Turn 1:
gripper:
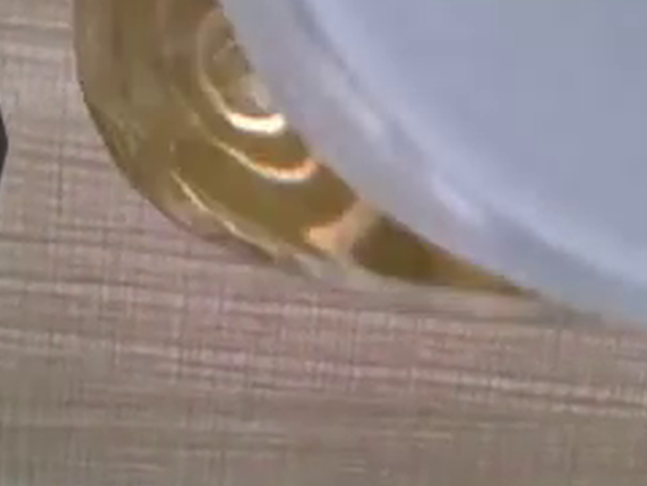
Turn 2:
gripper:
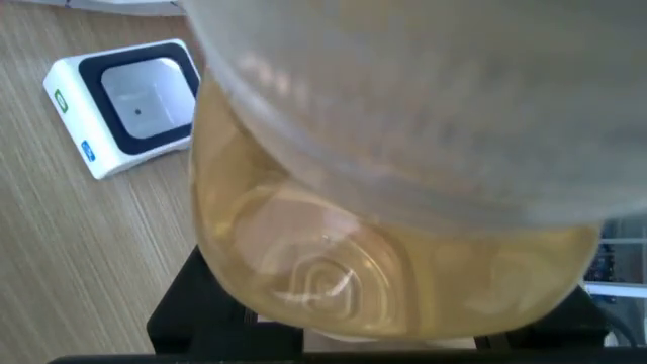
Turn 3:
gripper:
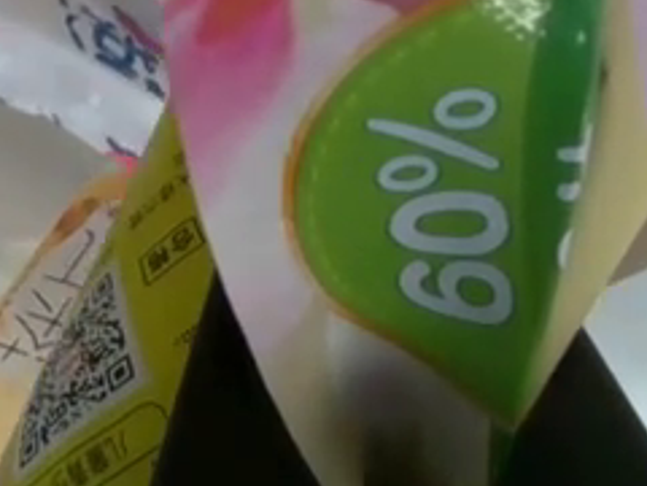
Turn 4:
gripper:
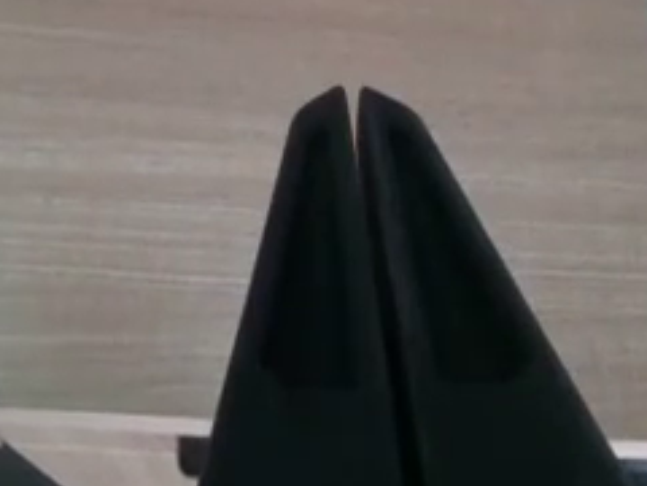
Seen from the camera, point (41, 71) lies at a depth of 46.0 cm.
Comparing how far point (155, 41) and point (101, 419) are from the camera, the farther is point (155, 41).
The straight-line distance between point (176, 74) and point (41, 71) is 7.3 cm.
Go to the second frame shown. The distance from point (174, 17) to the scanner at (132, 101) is 15.3 cm.
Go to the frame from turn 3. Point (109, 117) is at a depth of 25.1 cm.
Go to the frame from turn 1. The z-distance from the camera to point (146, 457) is 21.8 cm.
